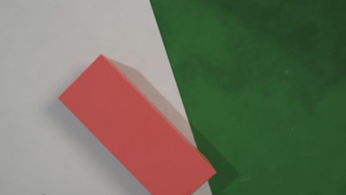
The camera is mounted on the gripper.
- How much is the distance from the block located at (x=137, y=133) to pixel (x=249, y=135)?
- Roughly 10.4 cm
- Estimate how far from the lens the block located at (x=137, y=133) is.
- Roughly 17.2 cm
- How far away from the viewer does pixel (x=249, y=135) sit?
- Roughly 21.2 cm
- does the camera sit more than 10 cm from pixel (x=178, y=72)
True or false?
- True
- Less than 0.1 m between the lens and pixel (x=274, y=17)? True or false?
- False
